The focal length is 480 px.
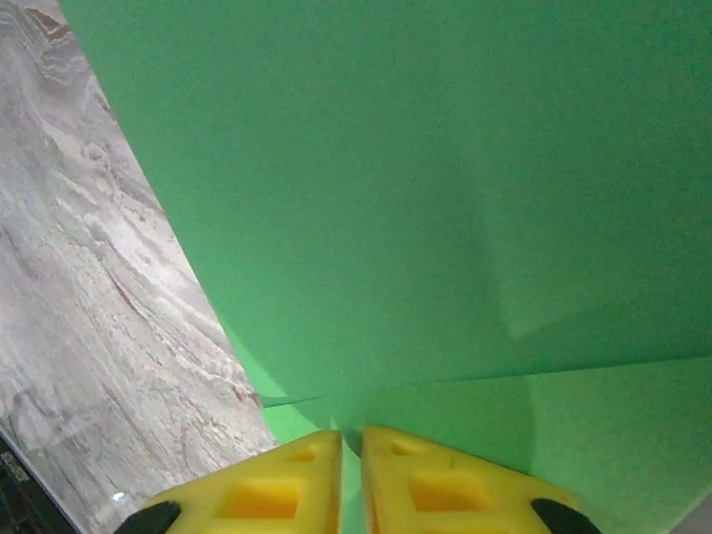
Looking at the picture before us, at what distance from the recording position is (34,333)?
0.759 feet

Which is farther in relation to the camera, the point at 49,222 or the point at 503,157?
the point at 49,222

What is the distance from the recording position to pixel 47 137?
0.512ft

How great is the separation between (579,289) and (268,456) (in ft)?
0.18

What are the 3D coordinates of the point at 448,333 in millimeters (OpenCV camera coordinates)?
(14, 10, 74)

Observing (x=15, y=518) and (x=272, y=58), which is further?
(x=15, y=518)

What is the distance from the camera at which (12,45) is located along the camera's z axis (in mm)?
154

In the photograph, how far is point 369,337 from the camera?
0.09 metres

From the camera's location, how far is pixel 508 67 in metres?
0.06

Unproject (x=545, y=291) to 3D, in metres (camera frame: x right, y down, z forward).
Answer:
(0.025, 0.003, 0.063)

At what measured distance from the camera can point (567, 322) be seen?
62mm

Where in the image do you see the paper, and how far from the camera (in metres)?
(448, 160), 0.066 metres

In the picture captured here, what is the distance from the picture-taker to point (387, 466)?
0.07 metres

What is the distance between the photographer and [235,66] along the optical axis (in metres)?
0.09

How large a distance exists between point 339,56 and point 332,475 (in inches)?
2.52

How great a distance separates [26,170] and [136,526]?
16.9 cm

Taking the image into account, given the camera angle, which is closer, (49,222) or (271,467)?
(271,467)

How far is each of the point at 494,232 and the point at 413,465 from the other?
0.125ft
